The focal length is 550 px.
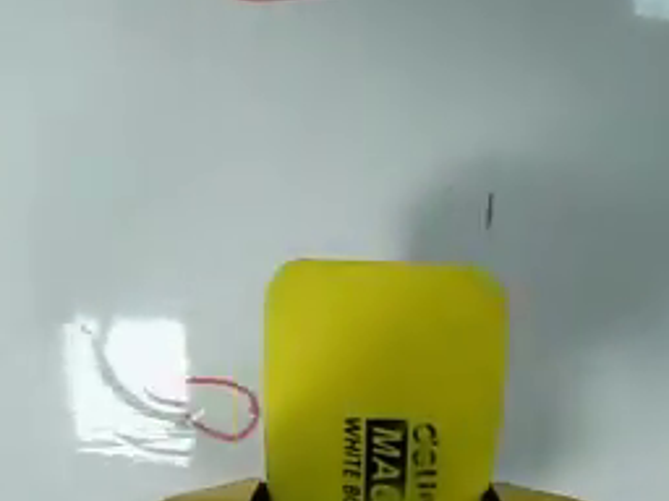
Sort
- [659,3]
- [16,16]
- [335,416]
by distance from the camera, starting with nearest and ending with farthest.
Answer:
[335,416], [659,3], [16,16]

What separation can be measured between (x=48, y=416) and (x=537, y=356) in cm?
19.2

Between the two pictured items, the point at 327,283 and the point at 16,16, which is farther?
the point at 16,16

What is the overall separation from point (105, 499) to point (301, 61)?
188 millimetres

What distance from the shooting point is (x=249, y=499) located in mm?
97

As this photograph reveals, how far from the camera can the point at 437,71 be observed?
0.180 metres

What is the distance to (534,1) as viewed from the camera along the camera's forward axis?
17.6 centimetres

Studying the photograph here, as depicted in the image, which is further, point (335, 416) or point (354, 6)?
point (354, 6)

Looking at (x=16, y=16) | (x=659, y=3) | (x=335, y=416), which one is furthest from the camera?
(x=16, y=16)

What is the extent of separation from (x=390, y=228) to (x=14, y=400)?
0.561 ft

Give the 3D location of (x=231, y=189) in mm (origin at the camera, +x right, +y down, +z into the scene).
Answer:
(-36, -21, 188)

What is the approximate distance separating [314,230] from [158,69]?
3.32 inches

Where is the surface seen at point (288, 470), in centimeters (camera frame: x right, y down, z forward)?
(-1.0, 4.4, 10.4)

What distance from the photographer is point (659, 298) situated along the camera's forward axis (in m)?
0.176

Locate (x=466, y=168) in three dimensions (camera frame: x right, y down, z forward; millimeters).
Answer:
(44, -28, 181)

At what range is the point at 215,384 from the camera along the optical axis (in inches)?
7.50

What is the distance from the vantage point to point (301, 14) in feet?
0.603

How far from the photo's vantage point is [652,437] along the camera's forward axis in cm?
17.7

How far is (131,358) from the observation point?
0.193m

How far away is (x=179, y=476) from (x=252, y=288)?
80 millimetres

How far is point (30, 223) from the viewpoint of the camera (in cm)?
19.5

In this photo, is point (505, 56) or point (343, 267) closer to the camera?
point (343, 267)

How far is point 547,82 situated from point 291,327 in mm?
132
